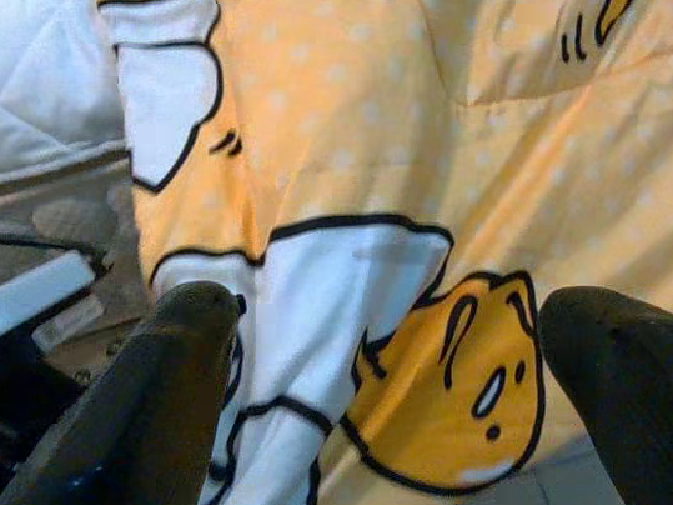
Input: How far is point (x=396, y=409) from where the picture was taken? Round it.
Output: 23 centimeters.
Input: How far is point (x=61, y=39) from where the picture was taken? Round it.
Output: 37 centimeters.
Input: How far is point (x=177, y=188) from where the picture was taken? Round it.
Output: 28 centimeters.
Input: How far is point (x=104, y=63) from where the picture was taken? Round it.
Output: 36 centimeters.
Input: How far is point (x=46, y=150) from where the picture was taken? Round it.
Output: 40 centimeters.
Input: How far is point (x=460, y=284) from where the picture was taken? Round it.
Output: 25 centimeters.
